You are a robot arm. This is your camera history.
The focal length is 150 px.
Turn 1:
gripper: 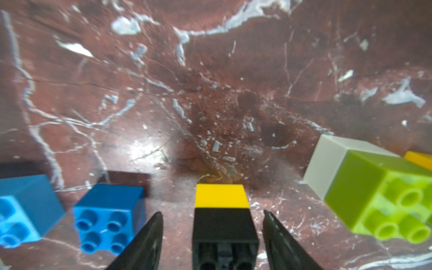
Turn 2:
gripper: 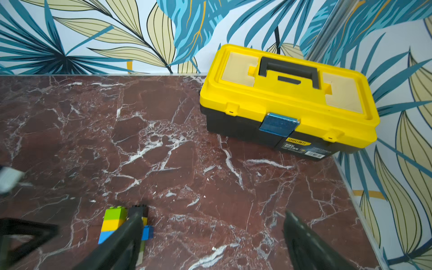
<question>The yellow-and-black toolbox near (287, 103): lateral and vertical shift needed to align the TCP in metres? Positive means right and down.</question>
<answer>(+0.144, -0.004)</answer>
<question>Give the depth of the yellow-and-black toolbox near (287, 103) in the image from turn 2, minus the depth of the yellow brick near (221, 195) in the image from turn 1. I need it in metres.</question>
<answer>0.207</answer>
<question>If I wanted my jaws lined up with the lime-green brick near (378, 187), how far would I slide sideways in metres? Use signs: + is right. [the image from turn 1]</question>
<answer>+0.068</answer>
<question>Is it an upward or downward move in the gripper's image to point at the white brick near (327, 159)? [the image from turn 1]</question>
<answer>up</answer>
